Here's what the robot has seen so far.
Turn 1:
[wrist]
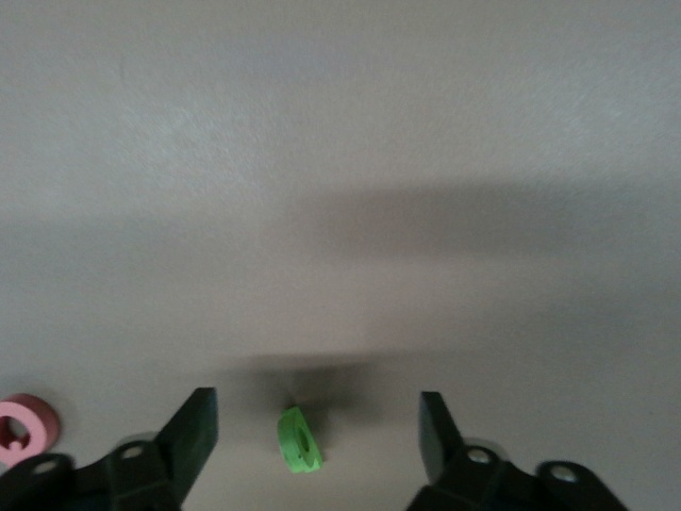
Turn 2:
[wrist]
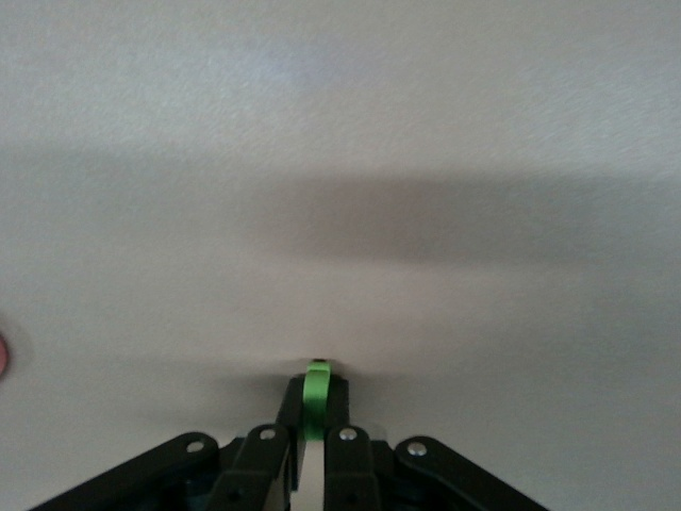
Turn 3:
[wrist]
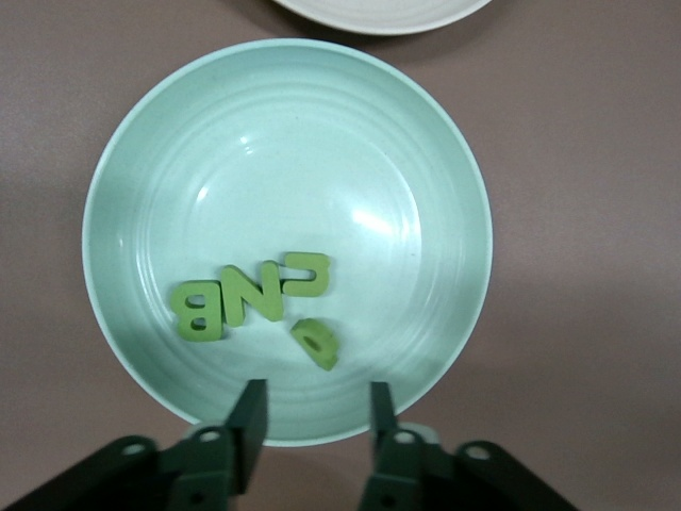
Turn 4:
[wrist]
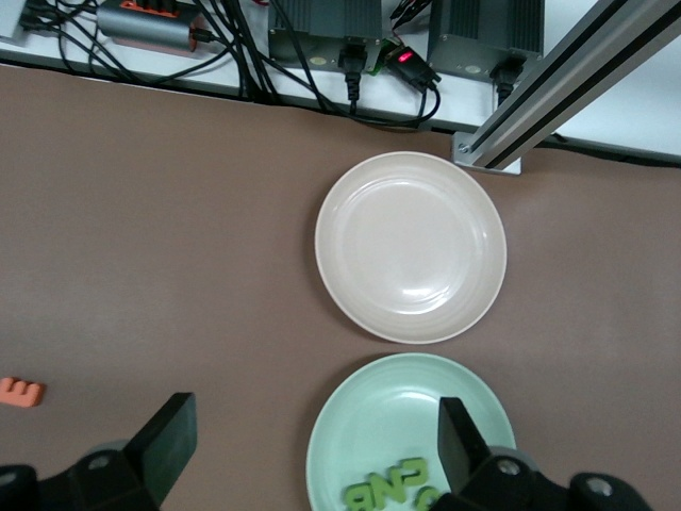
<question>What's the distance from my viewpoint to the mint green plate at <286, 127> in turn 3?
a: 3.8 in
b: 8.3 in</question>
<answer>b</answer>
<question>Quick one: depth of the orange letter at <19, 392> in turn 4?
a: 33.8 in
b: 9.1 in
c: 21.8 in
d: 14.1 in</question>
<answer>d</answer>
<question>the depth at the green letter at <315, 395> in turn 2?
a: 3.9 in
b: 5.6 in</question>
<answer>b</answer>
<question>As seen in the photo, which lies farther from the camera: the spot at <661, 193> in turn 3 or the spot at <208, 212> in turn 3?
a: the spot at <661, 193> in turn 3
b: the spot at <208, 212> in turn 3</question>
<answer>a</answer>
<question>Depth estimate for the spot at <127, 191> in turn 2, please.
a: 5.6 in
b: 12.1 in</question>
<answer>a</answer>
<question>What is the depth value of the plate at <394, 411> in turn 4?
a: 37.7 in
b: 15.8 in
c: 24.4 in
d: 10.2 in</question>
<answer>b</answer>
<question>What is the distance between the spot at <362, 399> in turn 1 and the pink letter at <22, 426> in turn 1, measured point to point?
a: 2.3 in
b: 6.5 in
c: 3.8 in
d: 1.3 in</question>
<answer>b</answer>
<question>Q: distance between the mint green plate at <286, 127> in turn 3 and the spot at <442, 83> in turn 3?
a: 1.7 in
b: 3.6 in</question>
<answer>b</answer>
